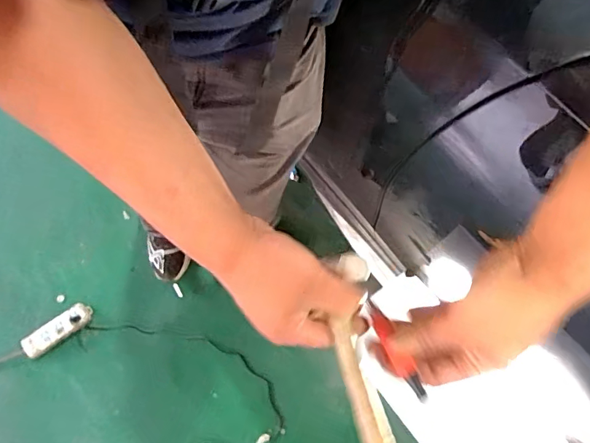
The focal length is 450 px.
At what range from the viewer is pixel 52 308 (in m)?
1.22

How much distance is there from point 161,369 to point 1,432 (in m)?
0.43

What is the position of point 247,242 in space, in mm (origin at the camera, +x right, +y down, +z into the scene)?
(-35, 16, 332)

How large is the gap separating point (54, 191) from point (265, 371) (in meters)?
0.77

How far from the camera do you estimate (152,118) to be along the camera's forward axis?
304mm

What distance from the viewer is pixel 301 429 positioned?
1.16 meters

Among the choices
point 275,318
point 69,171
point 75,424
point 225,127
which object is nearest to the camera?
point 275,318

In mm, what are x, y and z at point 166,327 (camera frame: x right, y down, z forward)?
(-338, 279, 1189)

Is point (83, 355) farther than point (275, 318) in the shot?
Yes

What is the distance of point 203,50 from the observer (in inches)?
16.89

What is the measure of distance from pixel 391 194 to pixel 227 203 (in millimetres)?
378

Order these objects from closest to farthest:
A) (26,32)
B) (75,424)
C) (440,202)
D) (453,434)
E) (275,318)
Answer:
(26,32) → (275,318) → (440,202) → (453,434) → (75,424)

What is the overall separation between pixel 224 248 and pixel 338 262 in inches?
3.65

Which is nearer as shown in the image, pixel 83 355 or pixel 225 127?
pixel 225 127

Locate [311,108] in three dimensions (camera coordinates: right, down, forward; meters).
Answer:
(0.022, -0.148, 0.593)

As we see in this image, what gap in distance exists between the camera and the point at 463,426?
757mm

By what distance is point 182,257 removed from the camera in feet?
3.90

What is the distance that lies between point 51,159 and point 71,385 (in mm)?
616

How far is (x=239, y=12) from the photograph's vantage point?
37.9 cm

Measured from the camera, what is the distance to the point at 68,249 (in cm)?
124.7

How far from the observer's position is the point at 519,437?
0.73 m

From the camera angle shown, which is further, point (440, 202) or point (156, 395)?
point (156, 395)

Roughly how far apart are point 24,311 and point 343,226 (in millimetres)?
862
